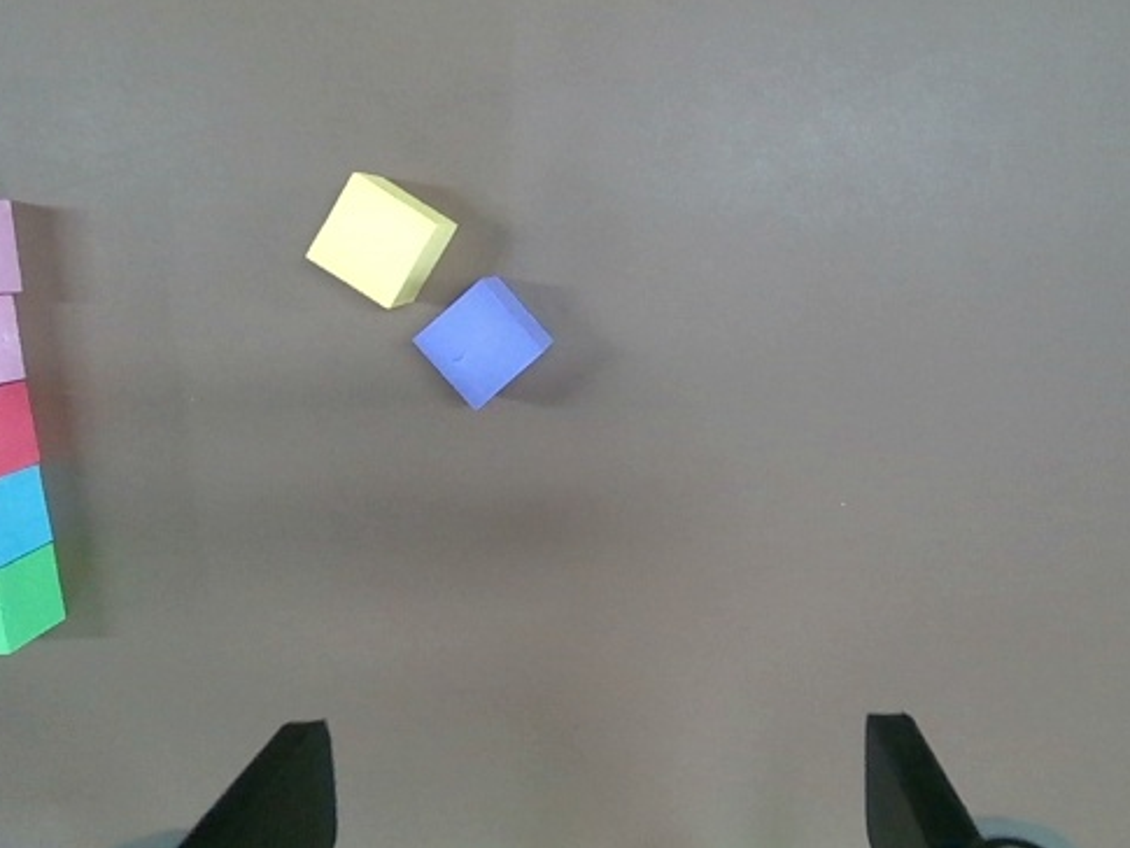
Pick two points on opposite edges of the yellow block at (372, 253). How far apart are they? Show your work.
True size ≈ 6.7 cm
Edges: (353, 285), (409, 194)
Apparent size = √((409 − 353)² + (285 − 194)²) = 107 px
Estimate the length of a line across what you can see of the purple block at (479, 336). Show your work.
True size ≈ 5.9 cm
Edges: (452, 305), (516, 377)
Apparent size = √((516 − 452)² + (377 − 305)²) = 96 px
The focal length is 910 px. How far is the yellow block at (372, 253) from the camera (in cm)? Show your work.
Depth = focal length × true size ÷ apparent size = 910 × 6.7 ÷ 107 = 57.0 cm
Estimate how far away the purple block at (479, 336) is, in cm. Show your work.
Depth = focal length × true size ÷ apparent size = 910 × 5.9 ÷ 96 = 55.9 cm
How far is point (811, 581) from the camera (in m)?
0.660
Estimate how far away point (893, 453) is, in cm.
64.2
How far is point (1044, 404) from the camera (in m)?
0.635
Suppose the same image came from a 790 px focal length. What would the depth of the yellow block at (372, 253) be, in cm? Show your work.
Depth = focal length × true size ÷ apparent size = 790 × 6.7 ÷ 107 = 49.5 cm
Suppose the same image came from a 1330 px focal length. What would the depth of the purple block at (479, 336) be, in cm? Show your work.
Depth = focal length × true size ÷ apparent size = 1330 × 5.9 ÷ 96 = 81.7 cm
